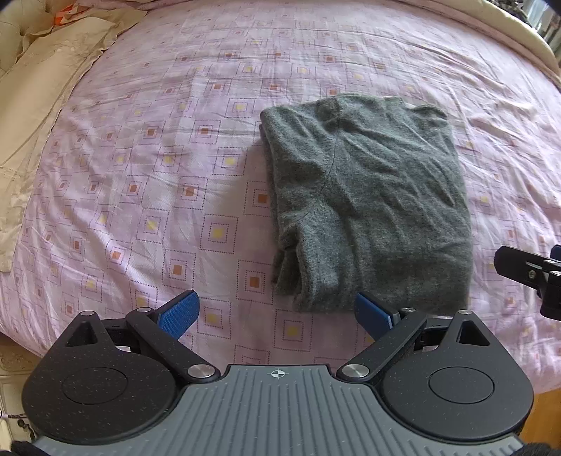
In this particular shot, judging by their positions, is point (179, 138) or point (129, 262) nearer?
point (129, 262)

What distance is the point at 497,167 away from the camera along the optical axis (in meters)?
0.27

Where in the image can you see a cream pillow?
(31, 91)

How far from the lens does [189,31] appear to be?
1.284 ft

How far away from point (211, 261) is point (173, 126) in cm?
19.1

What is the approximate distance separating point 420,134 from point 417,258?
16.1 centimetres

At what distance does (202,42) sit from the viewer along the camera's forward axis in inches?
14.49

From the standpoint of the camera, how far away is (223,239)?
254mm

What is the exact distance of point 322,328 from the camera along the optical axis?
0.23 metres

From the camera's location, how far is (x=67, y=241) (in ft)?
0.88

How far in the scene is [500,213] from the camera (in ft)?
0.80

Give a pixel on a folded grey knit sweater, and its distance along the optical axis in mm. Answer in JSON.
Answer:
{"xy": [371, 207], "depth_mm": 237}

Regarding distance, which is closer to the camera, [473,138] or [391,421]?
[391,421]

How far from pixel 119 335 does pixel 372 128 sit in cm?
30.3

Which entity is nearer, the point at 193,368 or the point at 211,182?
the point at 193,368

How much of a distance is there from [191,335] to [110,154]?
10.60 inches

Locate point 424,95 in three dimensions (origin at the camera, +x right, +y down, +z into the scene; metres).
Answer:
(0.219, -0.208, 0.305)

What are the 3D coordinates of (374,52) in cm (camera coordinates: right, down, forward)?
(16.4, -30.7, 33.8)

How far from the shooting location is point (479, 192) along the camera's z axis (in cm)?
25.3

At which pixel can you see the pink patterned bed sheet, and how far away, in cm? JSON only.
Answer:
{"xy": [147, 168], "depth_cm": 28.9}
